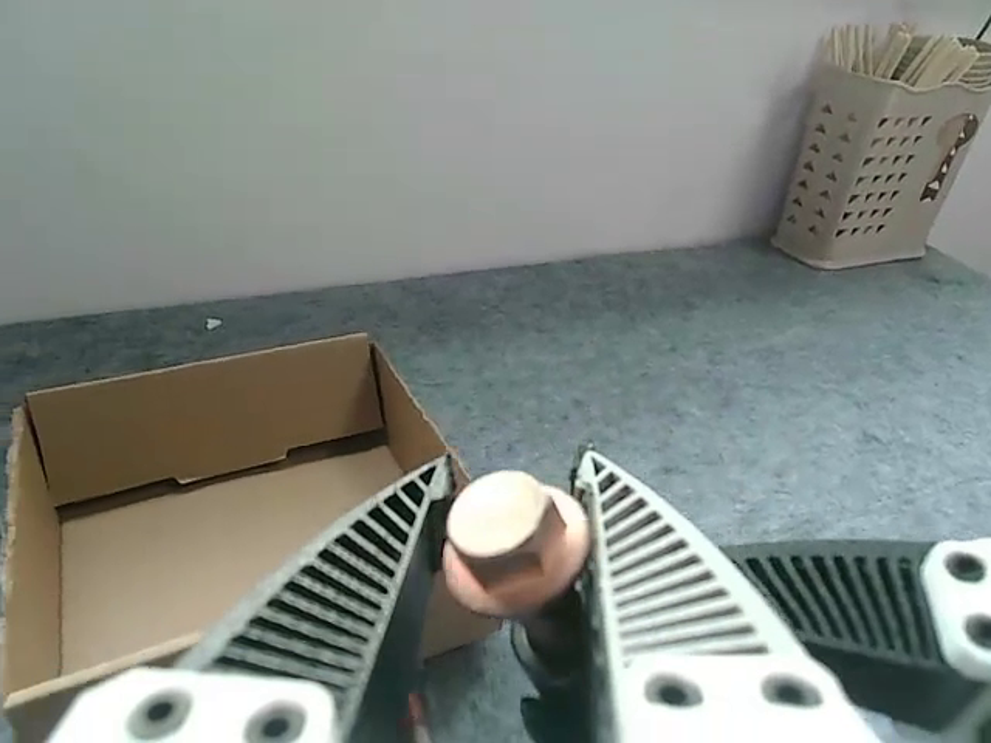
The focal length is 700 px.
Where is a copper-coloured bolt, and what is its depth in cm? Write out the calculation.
Location: (505, 534)
Edge pixels: (447, 515), (573, 578)
Apparent size = sqrt((573 - 447)^2 + (578 - 515)^2) = 141 px
Real size: about 2.2 cm
Distance from the camera = focal length * real size / apparent size = 700 * 2.2 / 141 = 10.9 cm
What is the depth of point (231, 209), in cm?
44.4
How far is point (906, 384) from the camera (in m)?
0.464
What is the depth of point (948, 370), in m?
0.484
